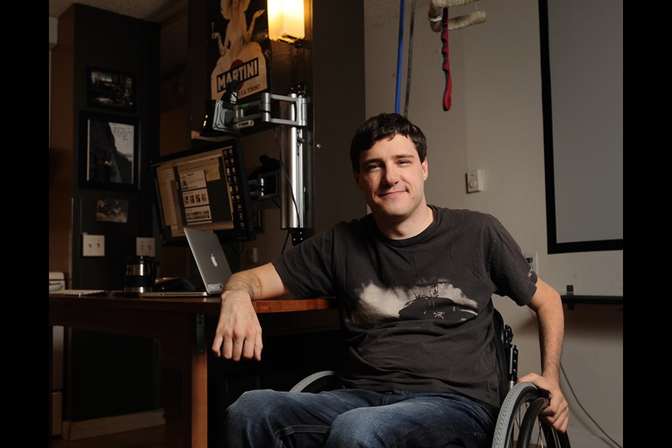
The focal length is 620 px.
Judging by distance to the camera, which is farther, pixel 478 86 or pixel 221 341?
pixel 478 86

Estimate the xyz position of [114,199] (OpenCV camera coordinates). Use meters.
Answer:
(-1.26, -0.14, 3.54)

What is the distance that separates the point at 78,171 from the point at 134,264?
5.09 ft

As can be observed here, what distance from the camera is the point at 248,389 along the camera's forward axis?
1954mm

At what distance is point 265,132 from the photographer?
4059mm

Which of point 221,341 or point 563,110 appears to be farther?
point 563,110

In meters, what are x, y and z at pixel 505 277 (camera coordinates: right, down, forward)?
(0.43, 0.14, 1.57)

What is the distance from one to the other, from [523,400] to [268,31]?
179 cm

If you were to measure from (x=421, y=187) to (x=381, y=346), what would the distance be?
43cm

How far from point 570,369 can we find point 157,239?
110 inches

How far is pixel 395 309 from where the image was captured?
157 centimetres

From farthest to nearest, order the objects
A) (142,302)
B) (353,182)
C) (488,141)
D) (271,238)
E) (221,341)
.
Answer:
(271,238) → (488,141) → (353,182) → (142,302) → (221,341)

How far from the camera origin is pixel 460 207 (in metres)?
3.35

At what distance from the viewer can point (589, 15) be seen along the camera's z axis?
2.74 metres

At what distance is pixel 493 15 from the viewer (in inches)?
128

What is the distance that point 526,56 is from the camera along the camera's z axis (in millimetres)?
3070

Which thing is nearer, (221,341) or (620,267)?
(221,341)

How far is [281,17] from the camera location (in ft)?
7.77

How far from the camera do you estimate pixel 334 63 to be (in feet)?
8.16

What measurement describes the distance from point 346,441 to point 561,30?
2.35m

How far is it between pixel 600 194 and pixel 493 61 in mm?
961

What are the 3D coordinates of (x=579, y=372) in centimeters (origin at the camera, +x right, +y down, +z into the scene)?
(110, 67, 280)

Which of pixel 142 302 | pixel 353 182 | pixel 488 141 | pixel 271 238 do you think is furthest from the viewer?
pixel 271 238
